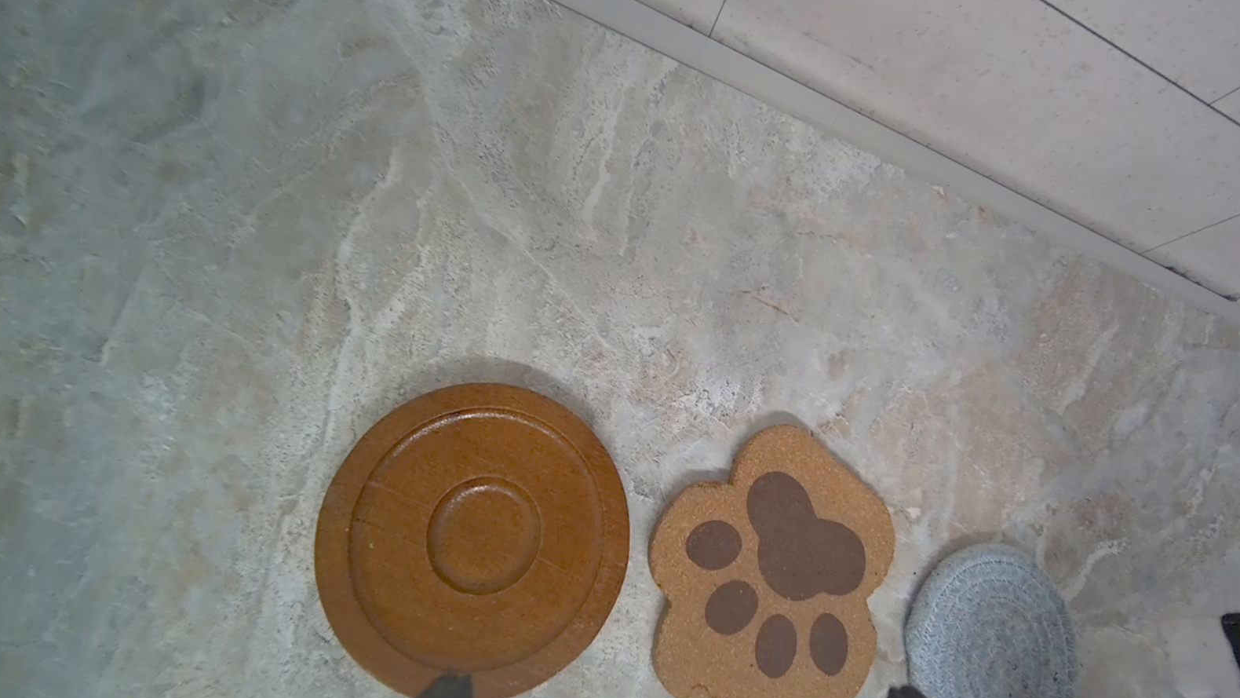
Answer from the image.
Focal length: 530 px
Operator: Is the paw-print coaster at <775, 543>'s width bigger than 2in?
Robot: yes
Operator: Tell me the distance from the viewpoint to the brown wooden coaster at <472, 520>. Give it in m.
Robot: about 0.199m
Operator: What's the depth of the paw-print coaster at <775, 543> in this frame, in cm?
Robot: about 23.7cm
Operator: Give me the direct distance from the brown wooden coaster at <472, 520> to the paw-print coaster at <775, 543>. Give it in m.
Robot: about 0.128m
